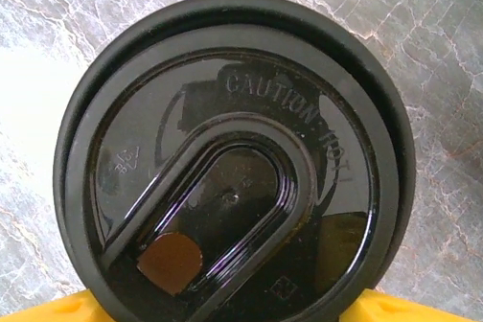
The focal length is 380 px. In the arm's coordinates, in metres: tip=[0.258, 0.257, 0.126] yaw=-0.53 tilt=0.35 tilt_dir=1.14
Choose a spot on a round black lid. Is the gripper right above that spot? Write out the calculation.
Round black lid: at (236, 81)
Where the gripper would land: (231, 305)
Gap right in the picture: about 0.002 m
Gap up in the picture: about 0.054 m
Picture right, in the arm's axes = (cos(yaw), sin(yaw)) = (cos(-0.53), sin(-0.53)) = (0.863, -0.506)
Picture up, in the arm's axes = (-sin(yaw), cos(yaw)) = (0.506, 0.863)
Move = gap right * picture right + gap up * picture up = 0.002 * (0.863, -0.506) + 0.054 * (0.506, 0.863) = (0.029, 0.046) m
Goal = tip + move = (0.258, 0.257) + (0.029, 0.046) = (0.287, 0.303) m
Length of the move = sqrt(0.029^2 + 0.046^2) = 0.054 m
Lined up (within 0.02 m)? 0.054 >= 0.02, so no
